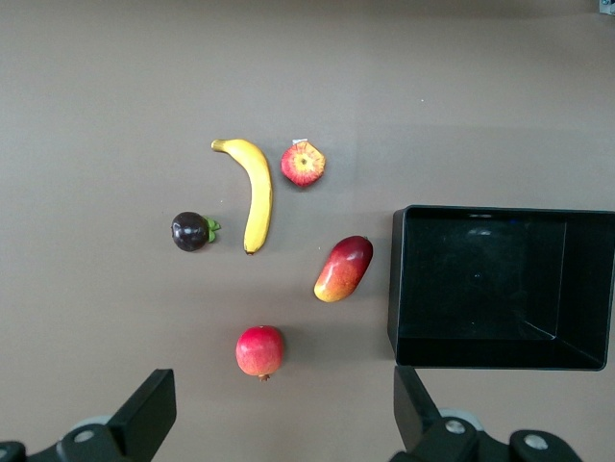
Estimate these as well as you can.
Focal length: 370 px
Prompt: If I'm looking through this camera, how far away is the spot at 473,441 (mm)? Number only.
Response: 98

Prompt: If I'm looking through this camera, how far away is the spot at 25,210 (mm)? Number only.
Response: 615

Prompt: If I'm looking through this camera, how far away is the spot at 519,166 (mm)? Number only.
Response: 625

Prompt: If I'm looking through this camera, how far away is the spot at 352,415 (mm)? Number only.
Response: 659

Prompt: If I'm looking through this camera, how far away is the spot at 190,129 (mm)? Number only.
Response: 608

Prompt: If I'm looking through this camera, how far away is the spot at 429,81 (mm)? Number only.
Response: 608

